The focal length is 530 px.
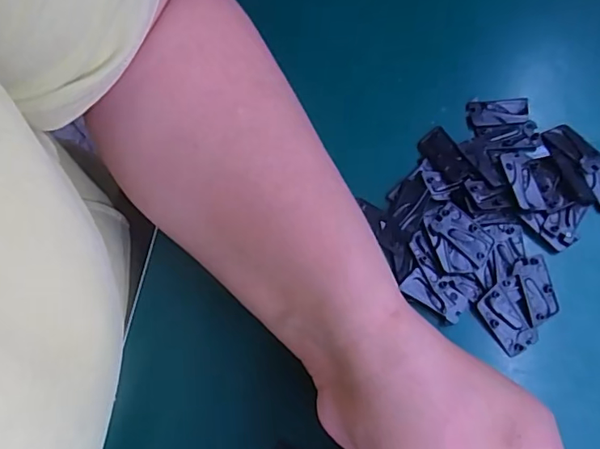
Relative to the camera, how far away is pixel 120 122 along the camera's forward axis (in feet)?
0.792

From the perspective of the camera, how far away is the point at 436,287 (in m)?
0.272

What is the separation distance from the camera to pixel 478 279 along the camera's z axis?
0.275 metres

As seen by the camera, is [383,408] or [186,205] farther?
[186,205]

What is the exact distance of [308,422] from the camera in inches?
10.38

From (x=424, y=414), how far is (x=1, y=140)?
0.158 m

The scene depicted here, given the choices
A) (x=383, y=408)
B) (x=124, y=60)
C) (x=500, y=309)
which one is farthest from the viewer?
(x=500, y=309)

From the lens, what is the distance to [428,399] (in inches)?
7.24

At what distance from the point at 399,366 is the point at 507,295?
0.107 m

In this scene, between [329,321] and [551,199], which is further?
[551,199]

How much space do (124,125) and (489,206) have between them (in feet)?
0.616

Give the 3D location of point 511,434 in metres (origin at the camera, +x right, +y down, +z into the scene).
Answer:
(0.076, 0.076, 0.189)

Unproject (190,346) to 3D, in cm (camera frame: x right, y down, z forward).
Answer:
(-5.9, 6.6, 28.2)

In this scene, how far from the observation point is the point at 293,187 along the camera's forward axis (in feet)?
0.711

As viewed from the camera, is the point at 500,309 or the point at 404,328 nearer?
the point at 404,328

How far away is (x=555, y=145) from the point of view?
293 mm

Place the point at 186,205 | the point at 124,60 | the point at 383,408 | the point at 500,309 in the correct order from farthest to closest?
1. the point at 500,309
2. the point at 186,205
3. the point at 124,60
4. the point at 383,408

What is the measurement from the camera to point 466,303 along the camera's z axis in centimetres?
27.4

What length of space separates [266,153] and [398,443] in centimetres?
12.4

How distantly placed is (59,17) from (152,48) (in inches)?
2.32

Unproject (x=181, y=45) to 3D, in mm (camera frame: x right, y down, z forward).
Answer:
(-52, -79, 233)

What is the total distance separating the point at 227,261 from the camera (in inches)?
9.23

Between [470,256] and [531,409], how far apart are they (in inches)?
3.65
